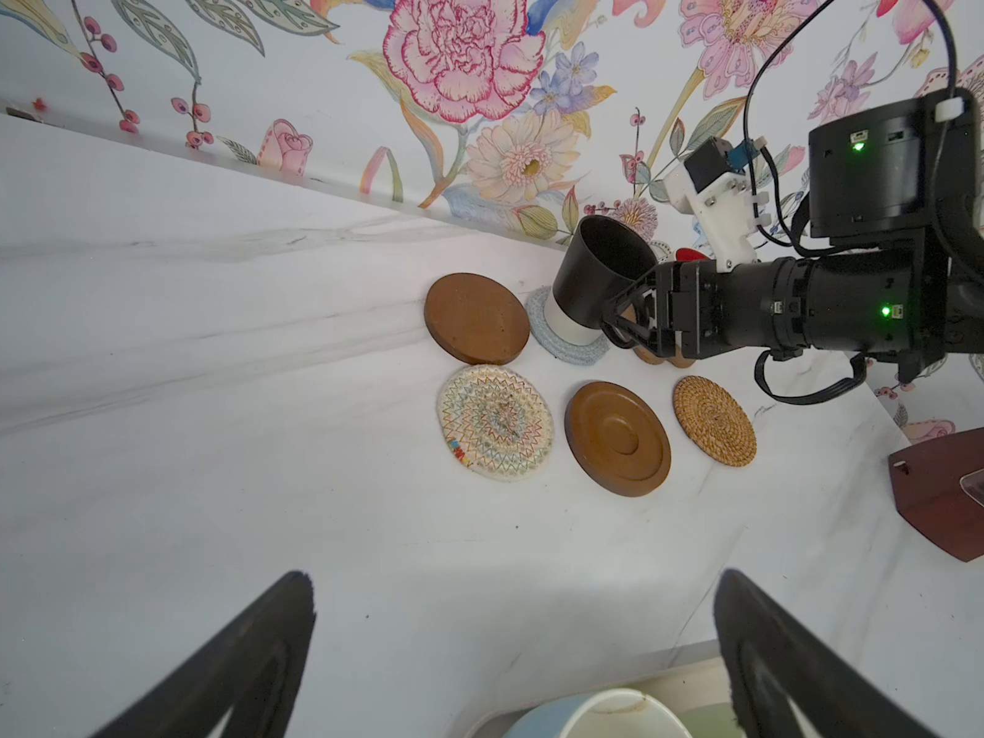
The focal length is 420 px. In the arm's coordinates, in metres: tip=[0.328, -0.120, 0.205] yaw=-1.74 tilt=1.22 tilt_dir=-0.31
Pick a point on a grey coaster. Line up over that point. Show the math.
Grey coaster: pixel (569, 350)
Spot straight below the gripper: (390, 689)
Error right in the picture: about 0.134 m
Error up in the picture: about 0.274 m
Picture right, in the arm's axes = (cos(yaw), sin(yaw)) = (cos(-1.74), sin(-1.74)) = (-0.168, -0.986)
Picture up, in the arm's axes = (-sin(yaw), cos(yaw)) = (0.986, -0.168)
Move = error right * picture right + error up * picture up = 0.134 * (-0.168, -0.986) + 0.274 * (0.986, -0.168) = (0.248, -0.178) m
New position = tip + move = (0.328, -0.120) + (0.248, -0.178) = (0.576, -0.298) m
Length of the move = sqrt(0.248^2 + (-0.178)^2) = 0.305 m
Lined up already (within 0.02 m)? 0.305 >= 0.02, so no
